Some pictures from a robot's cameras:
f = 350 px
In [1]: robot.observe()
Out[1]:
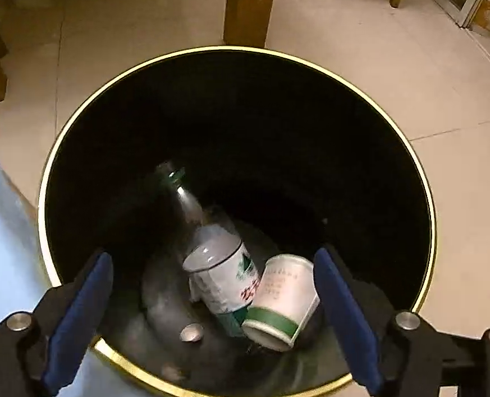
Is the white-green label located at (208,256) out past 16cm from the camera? yes
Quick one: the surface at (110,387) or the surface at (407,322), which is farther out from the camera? the surface at (110,387)
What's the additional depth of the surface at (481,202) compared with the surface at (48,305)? 66.8cm
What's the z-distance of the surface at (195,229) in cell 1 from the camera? 32.1cm
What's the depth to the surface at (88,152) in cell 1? 21.1cm
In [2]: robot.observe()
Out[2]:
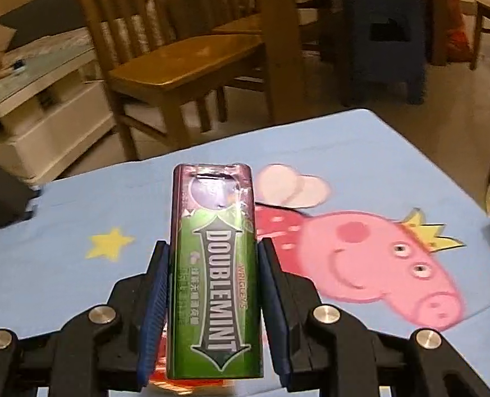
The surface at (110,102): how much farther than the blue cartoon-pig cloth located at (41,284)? 79.4cm
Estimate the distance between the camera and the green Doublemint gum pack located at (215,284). 10.5cm
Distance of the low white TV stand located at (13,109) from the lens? 107.8cm
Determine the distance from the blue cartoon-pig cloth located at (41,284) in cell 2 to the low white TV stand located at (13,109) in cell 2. 113.1cm
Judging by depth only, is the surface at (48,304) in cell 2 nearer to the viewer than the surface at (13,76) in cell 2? yes
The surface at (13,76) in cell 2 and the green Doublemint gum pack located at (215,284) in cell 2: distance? 164.3cm
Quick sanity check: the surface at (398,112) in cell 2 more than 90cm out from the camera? yes
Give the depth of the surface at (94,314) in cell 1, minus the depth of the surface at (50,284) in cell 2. -20.0cm
